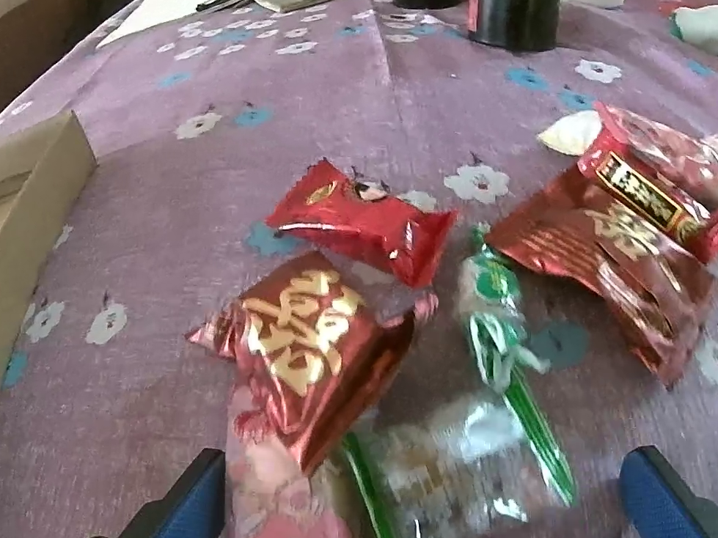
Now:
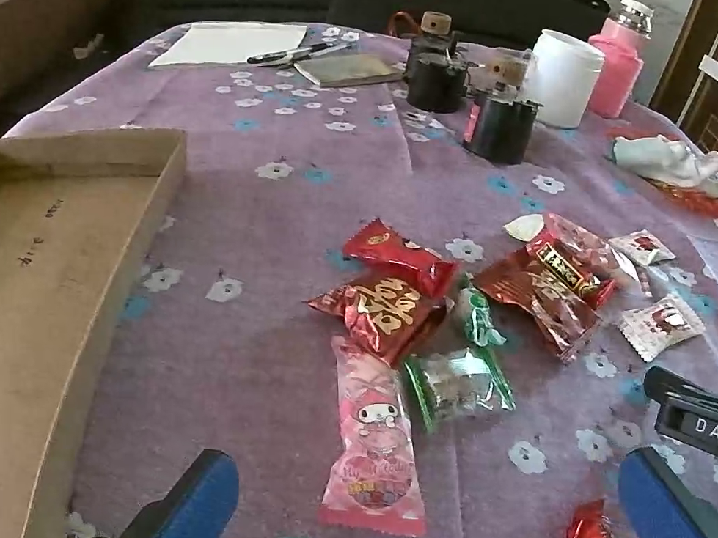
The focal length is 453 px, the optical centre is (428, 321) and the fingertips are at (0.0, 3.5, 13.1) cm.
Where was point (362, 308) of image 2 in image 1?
[256, 345]
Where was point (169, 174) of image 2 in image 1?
[46, 173]
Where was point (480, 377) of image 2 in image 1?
[493, 461]
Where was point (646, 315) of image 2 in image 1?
out of view
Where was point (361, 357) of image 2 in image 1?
[264, 439]
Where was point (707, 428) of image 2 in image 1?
out of view
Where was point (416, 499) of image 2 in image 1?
out of view
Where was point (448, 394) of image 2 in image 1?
[429, 508]
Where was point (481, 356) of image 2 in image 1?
[505, 401]
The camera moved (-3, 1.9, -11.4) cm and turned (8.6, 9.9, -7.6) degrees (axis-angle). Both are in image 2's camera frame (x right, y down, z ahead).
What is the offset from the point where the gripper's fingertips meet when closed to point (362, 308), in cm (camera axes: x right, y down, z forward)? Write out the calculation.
Match in image 1: (256, 345)
Lens distortion: small
With the camera's turn undone = (256, 345) rotated by (-8.6, -9.9, 7.6) degrees = (149, 388)
Shift in x = 149 - 362 = -213 px
Pixels from centre = 149 - 428 = -279 px
Depth = (focal length × move right - pixels from centre × move ahead) / shift = (453 × (-3) - (-279) × (-11.4)) / (-213) = (-1359 - 3180.6) / (-213) = -4539.6 / (-213) = 21.3 cm
Right of the camera = (x - centre x) × depth / focal length = (362 - 428) × 21.3 / 453 = -3.1 cm
Down from the camera = (y - centre y) × depth / focal length = (308 - 321) × 21.3 / 453 = -0.6 cm
From the fingertips = (right, down, depth) - fingertips = (-3.1, -0.6, 21.3) - (0.0, 3.5, 13.1) = (-3.1, -4.1, 8.2) cm
Would closing now pinch that exact spot? no
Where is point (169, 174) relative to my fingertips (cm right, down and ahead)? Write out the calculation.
Match in image 1: (46, 173)
Lens distortion: too large to triangulate
Estimated depth ≈ 23.9 cm
Right of the camera ≈ -16.2 cm
Down from the camera ≈ -9.1 cm
From the fingertips = (right, down, depth) - fingertips = (-16.2, -9.1, 23.9) - (0.0, 3.5, 13.1) = (-16.2, -12.6, 10.8) cm
Would closing now pinch that exact spot? no
